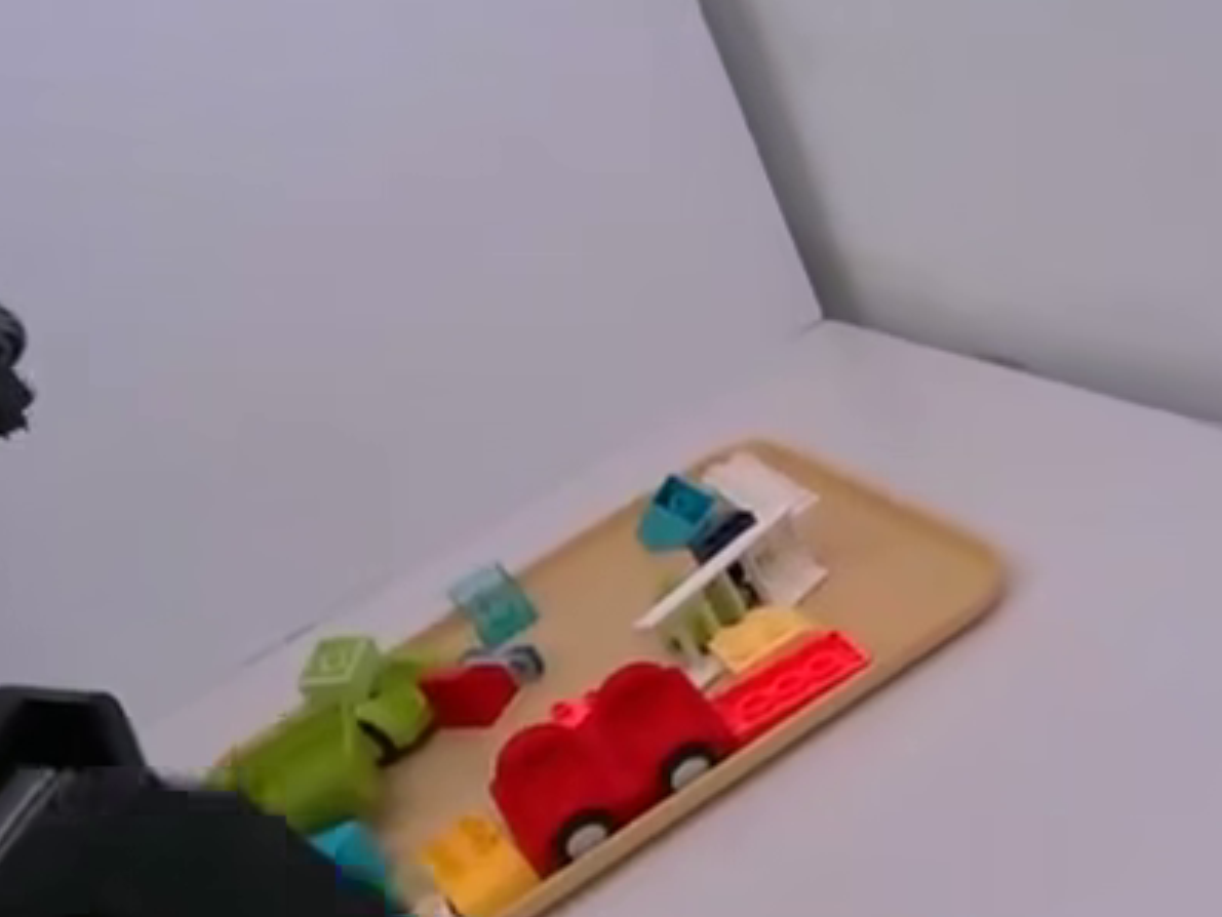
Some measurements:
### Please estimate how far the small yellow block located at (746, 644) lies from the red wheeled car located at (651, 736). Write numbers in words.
seven centimetres

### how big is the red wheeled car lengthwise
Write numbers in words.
nine centimetres

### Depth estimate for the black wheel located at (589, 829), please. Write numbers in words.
forty-seven centimetres

